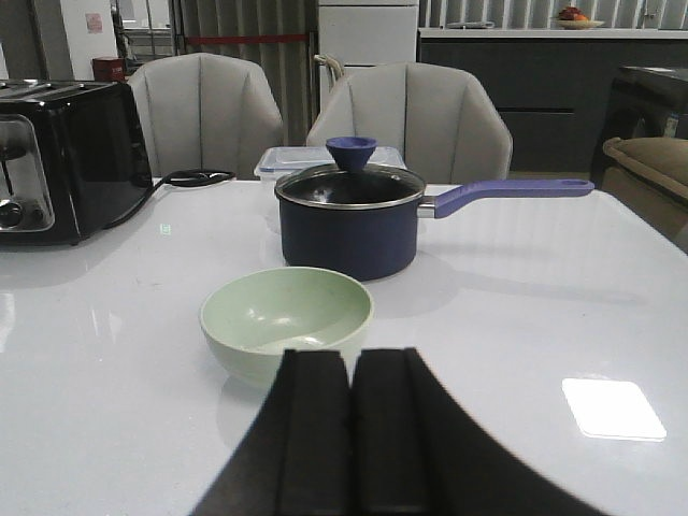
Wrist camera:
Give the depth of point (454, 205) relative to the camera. roughly 591 mm
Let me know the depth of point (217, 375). roughly 431 mm
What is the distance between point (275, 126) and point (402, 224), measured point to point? roughly 1004 mm
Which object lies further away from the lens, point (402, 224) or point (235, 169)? point (235, 169)
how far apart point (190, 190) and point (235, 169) roughly 685 mm
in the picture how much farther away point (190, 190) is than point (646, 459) roughly 537 mm
